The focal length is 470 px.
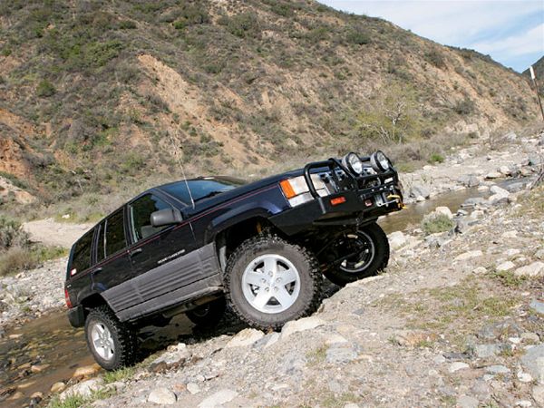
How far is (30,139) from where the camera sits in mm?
38469

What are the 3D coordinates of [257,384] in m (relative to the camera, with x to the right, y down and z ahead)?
(-0.10, 1.30, 3.39)

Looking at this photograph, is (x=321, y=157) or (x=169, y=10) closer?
(x=321, y=157)

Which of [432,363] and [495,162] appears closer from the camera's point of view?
[432,363]

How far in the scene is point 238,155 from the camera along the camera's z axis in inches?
1474

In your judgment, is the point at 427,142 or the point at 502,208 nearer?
the point at 502,208

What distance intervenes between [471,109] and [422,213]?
4055 centimetres

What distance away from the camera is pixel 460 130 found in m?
44.9

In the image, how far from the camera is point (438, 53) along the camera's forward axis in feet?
182

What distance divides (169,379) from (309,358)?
1526mm

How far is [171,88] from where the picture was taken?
41.8 m

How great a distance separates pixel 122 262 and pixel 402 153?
21823 mm

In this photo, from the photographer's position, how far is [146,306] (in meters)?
5.16

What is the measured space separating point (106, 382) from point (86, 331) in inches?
46.1

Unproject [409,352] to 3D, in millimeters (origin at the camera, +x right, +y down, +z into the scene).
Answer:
(944, 1018, 3242)

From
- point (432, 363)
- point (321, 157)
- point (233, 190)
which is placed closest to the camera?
point (432, 363)

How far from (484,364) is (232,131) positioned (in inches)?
1501

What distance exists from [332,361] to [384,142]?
32.6 meters

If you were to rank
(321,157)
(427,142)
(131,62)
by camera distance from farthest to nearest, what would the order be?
(131,62) > (321,157) > (427,142)

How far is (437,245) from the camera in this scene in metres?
6.79

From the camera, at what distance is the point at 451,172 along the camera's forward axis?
19672mm

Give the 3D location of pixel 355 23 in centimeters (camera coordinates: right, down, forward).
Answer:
(1064, -2295, 5988)

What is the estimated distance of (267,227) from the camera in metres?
4.59
